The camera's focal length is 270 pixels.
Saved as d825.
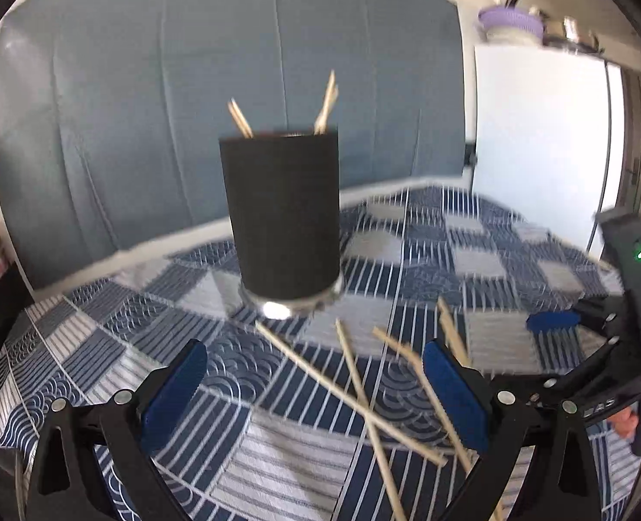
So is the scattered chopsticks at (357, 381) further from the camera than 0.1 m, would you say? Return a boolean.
True
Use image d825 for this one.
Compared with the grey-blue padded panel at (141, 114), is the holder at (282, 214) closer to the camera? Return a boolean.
True
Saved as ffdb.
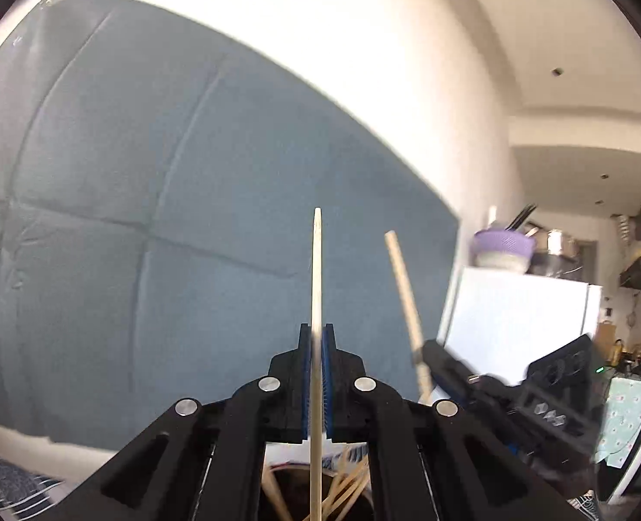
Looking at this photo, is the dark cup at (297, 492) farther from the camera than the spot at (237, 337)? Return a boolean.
False
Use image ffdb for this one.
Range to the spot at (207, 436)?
Approx. 0.063 m.
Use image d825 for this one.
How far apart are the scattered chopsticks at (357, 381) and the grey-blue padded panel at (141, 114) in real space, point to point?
Approx. 0.455 m.
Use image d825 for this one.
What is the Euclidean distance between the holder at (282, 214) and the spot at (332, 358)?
Approx. 0.121 m.
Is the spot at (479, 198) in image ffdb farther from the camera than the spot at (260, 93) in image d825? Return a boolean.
True
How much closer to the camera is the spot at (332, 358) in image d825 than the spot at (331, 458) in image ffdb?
0.186 m.
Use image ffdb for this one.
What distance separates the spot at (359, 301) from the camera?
Approx. 0.477 m.
